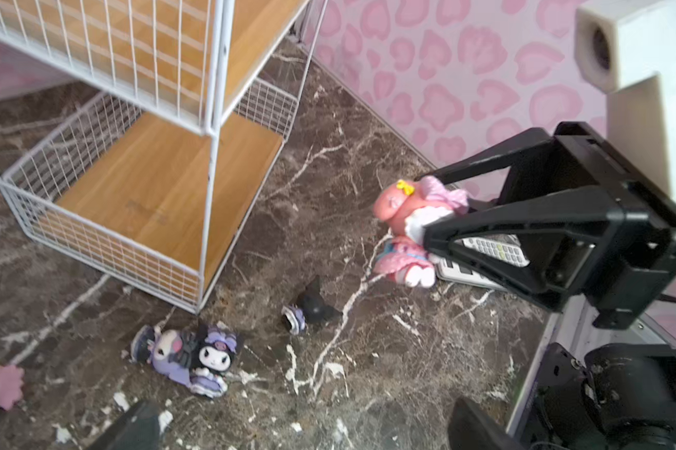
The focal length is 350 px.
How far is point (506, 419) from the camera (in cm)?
41.5
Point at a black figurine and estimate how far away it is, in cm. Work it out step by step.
Location: (308, 308)
Edges: (285, 320), (322, 298)
Apparent span = sqrt((322 - 285)^2 + (320 - 298)^2) = 43 px
True span: about 4.8 cm
Depth = focal length * true span / apparent span = 350 * 4.8 / 43 = 39.1 cm
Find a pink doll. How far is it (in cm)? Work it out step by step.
Location: (411, 203)
Edges: (389, 276), (434, 177)
Apparent span = sqrt((434 - 389)^2 + (276 - 177)^2) = 109 px
True span: about 6.0 cm
Depth = focal length * true span / apparent span = 350 * 6.0 / 109 = 19.3 cm
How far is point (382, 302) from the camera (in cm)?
45.4
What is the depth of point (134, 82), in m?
0.186
